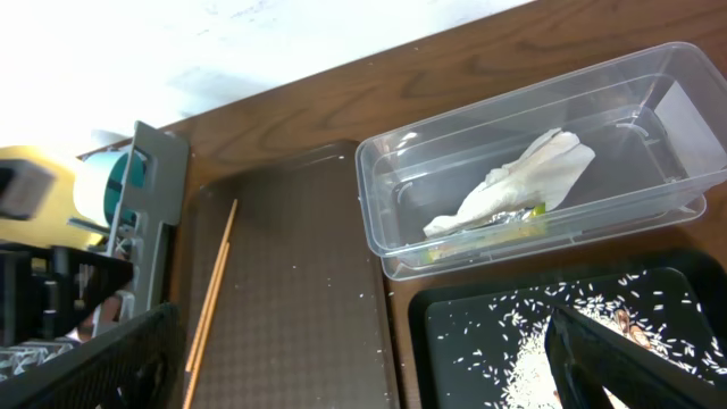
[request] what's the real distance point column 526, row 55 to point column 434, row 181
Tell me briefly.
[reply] Estimated: 8.4 in.
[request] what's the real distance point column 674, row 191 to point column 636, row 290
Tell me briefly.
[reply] Estimated: 4.1 in.
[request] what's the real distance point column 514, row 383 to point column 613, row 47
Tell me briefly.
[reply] Estimated: 16.1 in.
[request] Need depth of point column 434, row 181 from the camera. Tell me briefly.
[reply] About 17.9 in from the camera.
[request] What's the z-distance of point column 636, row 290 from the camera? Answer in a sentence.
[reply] I'd say 13.5 in.
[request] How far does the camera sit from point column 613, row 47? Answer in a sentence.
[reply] Its depth is about 17.5 in.
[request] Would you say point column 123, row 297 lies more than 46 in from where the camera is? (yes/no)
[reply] no
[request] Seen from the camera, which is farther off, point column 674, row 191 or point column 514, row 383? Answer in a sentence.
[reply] Point column 514, row 383 is the more distant one.
